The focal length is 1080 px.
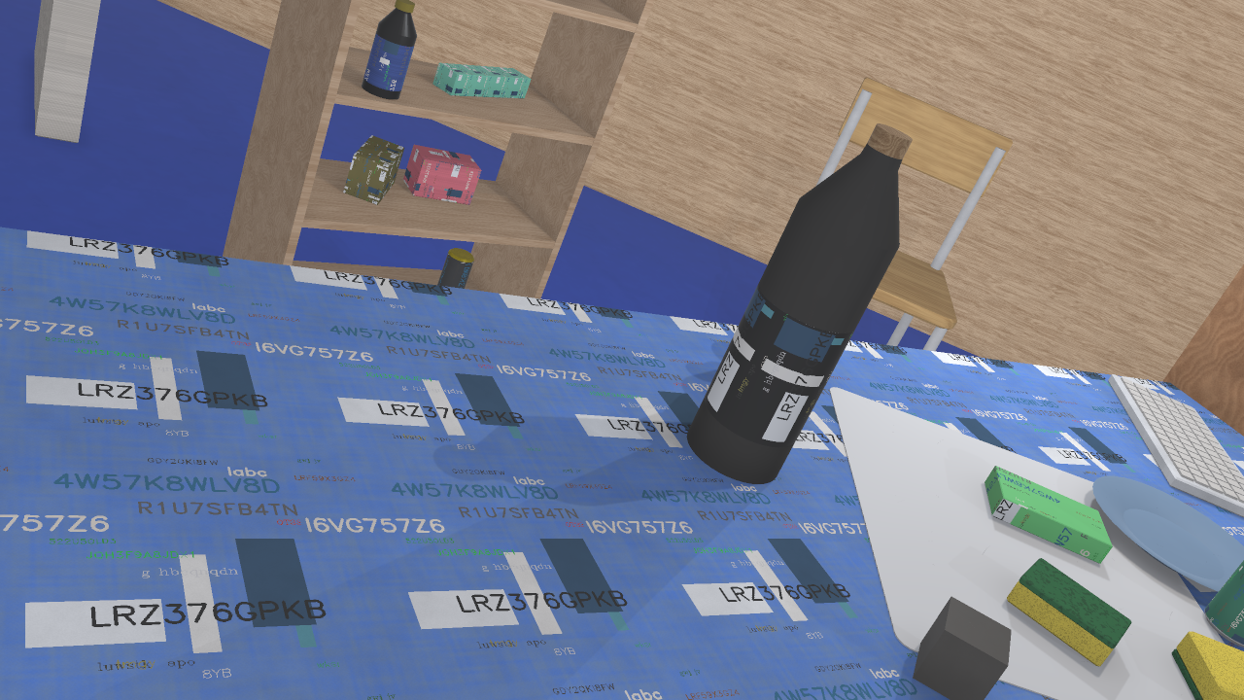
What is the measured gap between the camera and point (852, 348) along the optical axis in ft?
4.253

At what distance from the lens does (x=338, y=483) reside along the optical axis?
72.3 centimetres

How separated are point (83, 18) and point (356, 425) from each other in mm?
2287

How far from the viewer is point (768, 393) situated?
34.85 inches

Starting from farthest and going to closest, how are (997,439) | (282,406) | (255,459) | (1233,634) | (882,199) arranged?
1. (997,439)
2. (1233,634)
3. (882,199)
4. (282,406)
5. (255,459)

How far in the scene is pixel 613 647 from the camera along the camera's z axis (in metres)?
0.683

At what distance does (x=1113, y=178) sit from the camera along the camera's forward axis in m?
3.623

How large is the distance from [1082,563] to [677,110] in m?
2.968

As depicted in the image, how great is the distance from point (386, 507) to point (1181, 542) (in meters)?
0.867

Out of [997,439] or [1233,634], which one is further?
[997,439]

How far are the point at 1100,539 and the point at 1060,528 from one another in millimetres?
39

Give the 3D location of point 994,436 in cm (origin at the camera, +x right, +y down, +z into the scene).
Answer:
(42.2, 9.7, 122.4)

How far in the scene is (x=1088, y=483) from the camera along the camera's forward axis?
3.945ft

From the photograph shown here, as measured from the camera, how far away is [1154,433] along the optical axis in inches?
54.92

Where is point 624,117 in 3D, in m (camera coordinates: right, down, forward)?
(0.009, -0.827, 3.838)

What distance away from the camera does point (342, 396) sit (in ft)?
2.667

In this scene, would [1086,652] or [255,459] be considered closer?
[255,459]
